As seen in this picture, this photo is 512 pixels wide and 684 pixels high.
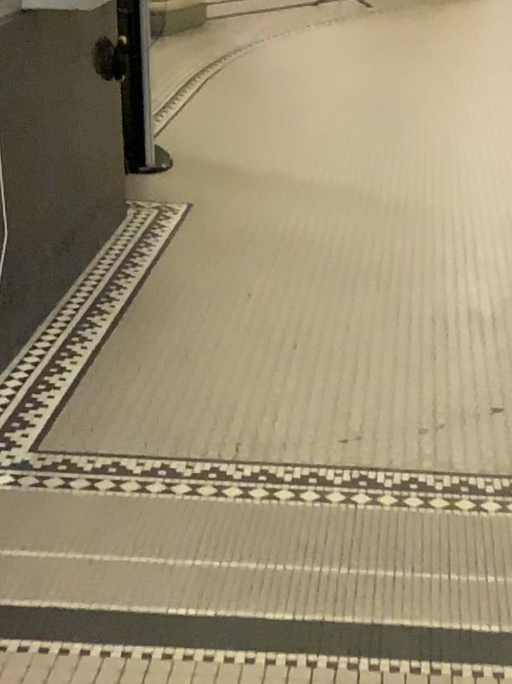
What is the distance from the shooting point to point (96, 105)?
5.01 metres

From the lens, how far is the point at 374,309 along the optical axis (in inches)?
171

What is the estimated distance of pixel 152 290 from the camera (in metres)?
4.48

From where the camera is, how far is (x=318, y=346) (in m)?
4.03

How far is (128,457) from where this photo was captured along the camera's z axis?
3.30 metres

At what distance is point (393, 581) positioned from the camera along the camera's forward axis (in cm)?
273

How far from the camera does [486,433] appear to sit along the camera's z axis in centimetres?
344

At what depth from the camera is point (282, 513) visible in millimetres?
3021

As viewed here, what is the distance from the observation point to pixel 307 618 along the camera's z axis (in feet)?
8.57
